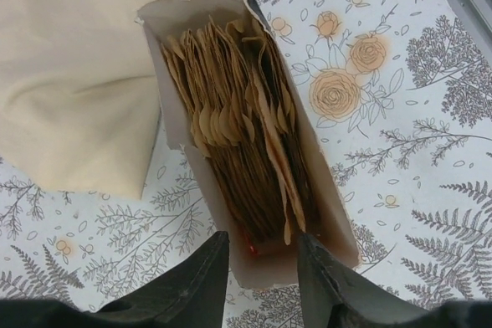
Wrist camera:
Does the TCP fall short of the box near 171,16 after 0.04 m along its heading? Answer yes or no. yes
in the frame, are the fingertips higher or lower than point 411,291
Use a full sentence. The fingertips are higher in the frame.
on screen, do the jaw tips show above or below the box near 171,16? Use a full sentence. In the 2D image, the jaw tips are below the box near 171,16.
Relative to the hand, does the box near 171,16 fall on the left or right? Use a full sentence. In the photo, the box near 171,16 is found to the left of the gripper.
